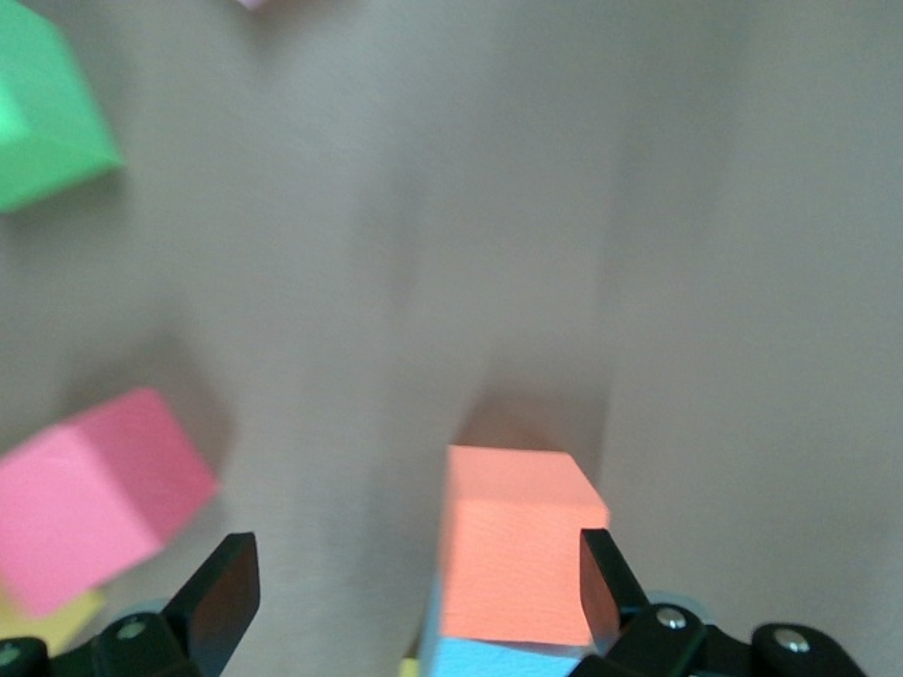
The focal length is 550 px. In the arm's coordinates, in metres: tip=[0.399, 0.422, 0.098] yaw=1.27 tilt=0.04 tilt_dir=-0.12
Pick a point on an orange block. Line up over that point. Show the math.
Orange block: at (518, 507)
Spot straight below the gripper: (429, 431)
Offset right in the picture ≈ 0.035 m
Offset up in the picture ≈ -0.011 m
Picture right, in the arm's axes = (cos(yaw), sin(yaw)) = (cos(1.27), sin(1.27)) = (0.296, 0.955)
Picture up, in the arm's axes = (-sin(yaw), cos(yaw)) = (-0.955, 0.296)
Move = offset right × picture right + offset up × picture up = 0.035 × (0.296, 0.955) + (-0.011) × (-0.955, 0.296) = (0.021, 0.030) m
New position = tip + move = (0.399, 0.422) + (0.021, 0.030) = (0.420, 0.452) m
Length of the move = √(0.021² + 0.030²) = 0.037 m
Lined up before moving (within 0.02 m)? 0.037 ≥ 0.02, so no
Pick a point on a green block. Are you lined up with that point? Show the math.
Green block: at (54, 137)
Spot straight below the gripper: (429, 431)
Offset right in the picture ≈ -0.138 m
Offset up in the picture ≈ 0.131 m
Picture right, in the arm's axes = (cos(yaw), sin(yaw)) = (cos(1.27), sin(1.27)) = (0.296, 0.955)
Picture up, in the arm's axes = (-sin(yaw), cos(yaw)) = (-0.955, 0.296)
Move = offset right × picture right + offset up × picture up = -0.138 × (0.296, 0.955) + 0.131 × (-0.955, 0.296) = (-0.166, -0.093) m
New position = tip + move = (0.399, 0.422) + (-0.166, -0.093) = (0.233, 0.329) m
Length of the move = √((-0.166)² + (-0.093)²) = 0.190 m
Lined up (within 0.02 m)? 0.190 ≥ 0.02, so no
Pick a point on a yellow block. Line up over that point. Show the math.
Yellow block: at (58, 628)
Spot straight below the gripper: (429, 431)
Offset right in the picture ≈ -0.167 m
Offset up in the picture ≈ -0.078 m
Picture right, in the arm's axes = (cos(yaw), sin(yaw)) = (cos(1.27), sin(1.27)) = (0.296, 0.955)
Picture up, in the arm's axes = (-sin(yaw), cos(yaw)) = (-0.955, 0.296)
Move = offset right × picture right + offset up × picture up = -0.167 × (0.296, 0.955) + (-0.078) × (-0.955, 0.296) = (0.025, -0.183) m
New position = tip + move = (0.399, 0.422) + (0.025, -0.183) = (0.424, 0.239) m
Length of the move = √(0.025² + (-0.183)²) = 0.185 m
Lined up before moving (within 0.02 m)? 0.185 ≥ 0.02, so no
